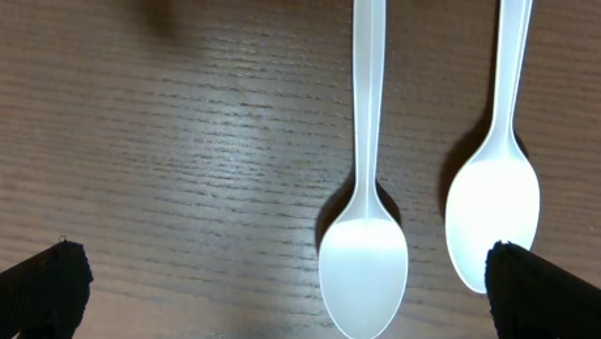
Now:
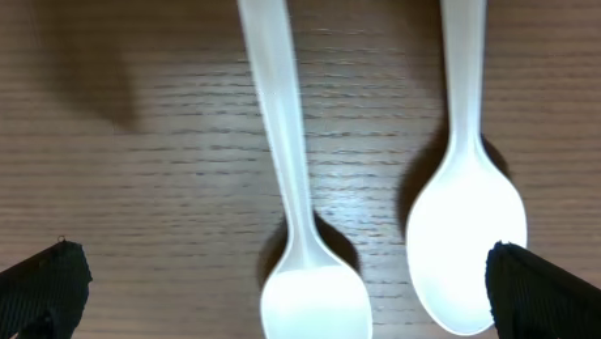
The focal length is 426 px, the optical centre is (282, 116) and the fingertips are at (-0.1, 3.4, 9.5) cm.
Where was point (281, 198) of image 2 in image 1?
[353, 162]
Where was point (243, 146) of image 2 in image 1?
[326, 113]
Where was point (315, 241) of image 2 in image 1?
[375, 200]
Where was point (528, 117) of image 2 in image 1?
[548, 118]
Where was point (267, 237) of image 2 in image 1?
[330, 194]
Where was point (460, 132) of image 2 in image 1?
[498, 125]
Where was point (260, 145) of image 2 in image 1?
[341, 114]
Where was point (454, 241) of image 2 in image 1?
[481, 215]
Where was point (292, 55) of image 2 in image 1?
[384, 48]
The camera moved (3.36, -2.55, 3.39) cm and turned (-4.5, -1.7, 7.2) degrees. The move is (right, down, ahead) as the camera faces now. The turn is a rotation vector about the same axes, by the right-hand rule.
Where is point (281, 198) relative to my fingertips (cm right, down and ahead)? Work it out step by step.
Match in image 1: (353, 162)
Lens distortion: small
Corrected for the turn = (353, 162) rotated by (4.5, 1.7, -7.2) degrees = (369, 119)
Parallax in x = 369 - 281 = 88 px
Pixels from centre = 369 - 282 = 87 px
Depth = (focal length · move right - pixels from centre · move ahead) / parallax = (426 · 3.36 - 87 · 3.39) / 88 = (1431.36 - 294.93) / 88 = 1136.43 / 88 = 12.9 cm
Right of the camera = (x - centre x) · depth / focal length = (281 - 282) · 12.9 / 426 = 0.0 cm
Down from the camera = (y - centre y) · depth / focal length = (198 - 116) · 12.9 / 426 = 2.5 cm
Offset = (right, down, depth) - fingertips = (0.0, 2.5, 12.9) - (-0.1, 3.4, 9.5) = (0.1, -0.9, 3.4) cm
Between the fingers? no
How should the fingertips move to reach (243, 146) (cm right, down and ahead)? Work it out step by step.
Match in image 1: (326, 113)
Lens distortion: small
Corrected for the turn = (326, 113) rotated by (4.5, 1.7, -7.2) degrees = (336, 73)
Parallax in x = 336 - 243 = 93 px
Pixels from centre = 336 - 282 = 54 px
Depth = (focal length · move right - pixels from centre · move ahead) / parallax = (426 · 3.36 - 54 · 3.39) / 93 = (1431.36 - 183.06) / 93 = 1248.3 / 93 = 13.4 cm
Right of the camera = (x - centre x) · depth / focal length = (243 - 282) · 13.4 / 426 = -1.2 cm
Down from the camera = (y - centre y) · depth / focal length = (146 - 116) · 13.4 / 426 = 0.9 cm
Offset = (right, down, depth) - fingertips = (-1.2, 0.9, 13.4) - (-0.1, 3.4, 9.5) = (-1.1, -2.5, 3.9) cm
Between the fingers? no
